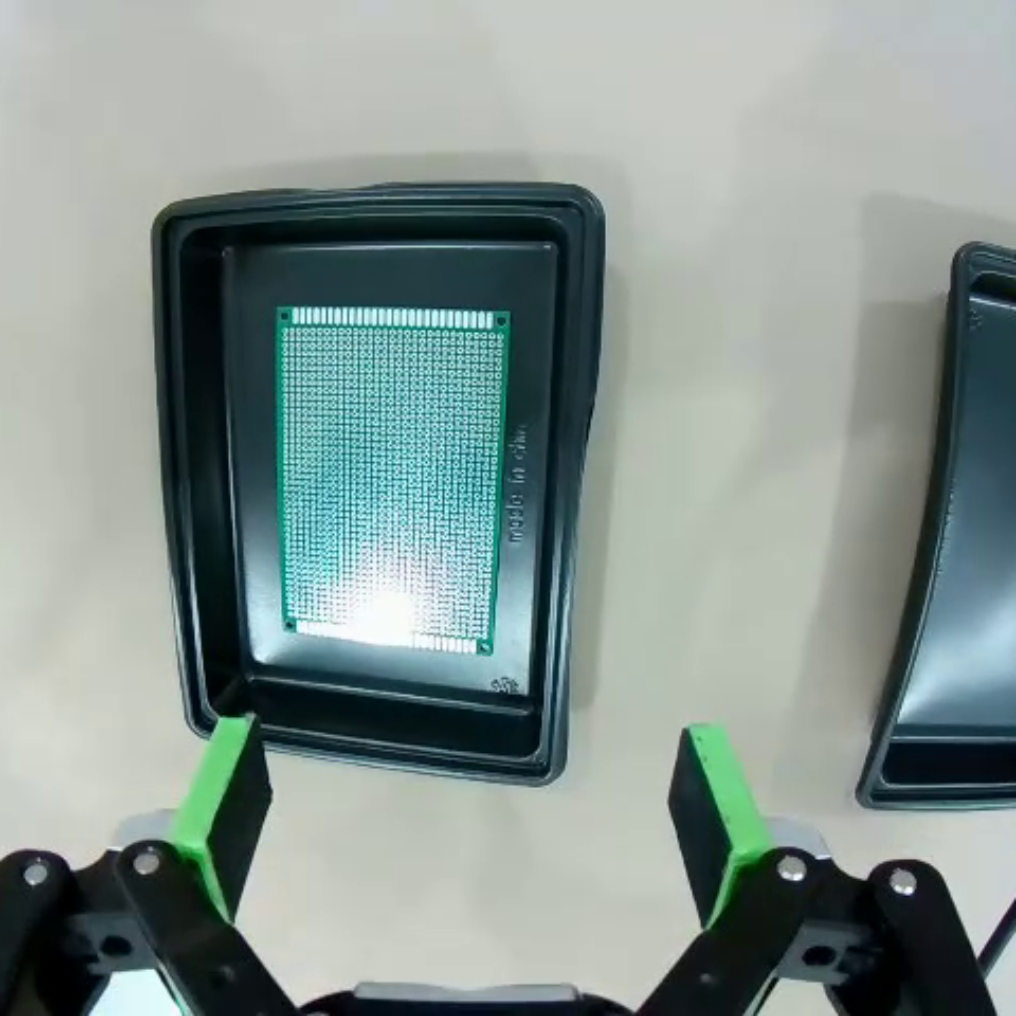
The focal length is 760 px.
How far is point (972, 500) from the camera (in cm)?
22.0
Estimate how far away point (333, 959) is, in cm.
33.3
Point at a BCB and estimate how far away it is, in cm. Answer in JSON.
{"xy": [398, 470], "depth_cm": 25.5}
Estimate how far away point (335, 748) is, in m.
0.26
